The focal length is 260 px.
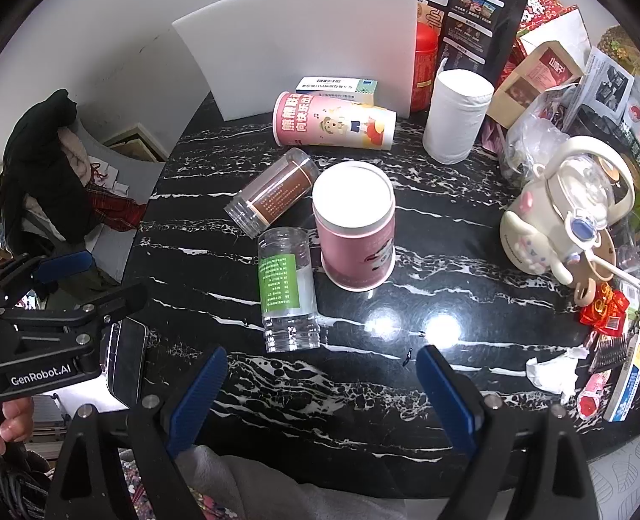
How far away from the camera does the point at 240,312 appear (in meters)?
0.312

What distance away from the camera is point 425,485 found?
0.203m

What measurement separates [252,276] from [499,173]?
39.6 centimetres

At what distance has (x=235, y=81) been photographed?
1.175ft

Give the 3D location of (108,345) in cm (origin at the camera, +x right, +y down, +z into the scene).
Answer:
(-38.0, 14.7, 33.2)

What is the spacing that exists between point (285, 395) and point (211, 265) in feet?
0.656

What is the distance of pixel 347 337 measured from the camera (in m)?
0.283

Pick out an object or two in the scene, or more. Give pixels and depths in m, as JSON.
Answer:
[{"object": "phone", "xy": [124, 361], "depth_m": 0.311}, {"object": "pink paper cup", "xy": [354, 223], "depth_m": 0.176}, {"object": "white paper roll", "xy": [455, 116], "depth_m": 0.251}, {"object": "black marbled table", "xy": [449, 243], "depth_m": 0.297}, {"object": "brown label", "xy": [271, 192], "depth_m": 0.297}, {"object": "green label", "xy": [286, 293], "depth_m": 0.250}]

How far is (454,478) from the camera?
198 millimetres

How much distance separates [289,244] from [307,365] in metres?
0.138

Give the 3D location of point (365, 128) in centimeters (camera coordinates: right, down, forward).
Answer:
(6.0, -17.4, 31.0)

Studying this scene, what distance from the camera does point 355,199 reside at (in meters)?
0.181

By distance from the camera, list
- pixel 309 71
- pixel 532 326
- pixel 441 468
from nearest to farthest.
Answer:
pixel 441 468 < pixel 532 326 < pixel 309 71

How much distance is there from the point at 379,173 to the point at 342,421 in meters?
0.255

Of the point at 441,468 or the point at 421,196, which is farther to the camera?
the point at 421,196

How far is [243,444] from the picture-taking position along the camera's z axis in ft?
0.838

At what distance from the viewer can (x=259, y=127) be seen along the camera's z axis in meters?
0.421

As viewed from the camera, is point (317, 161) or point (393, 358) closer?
point (393, 358)
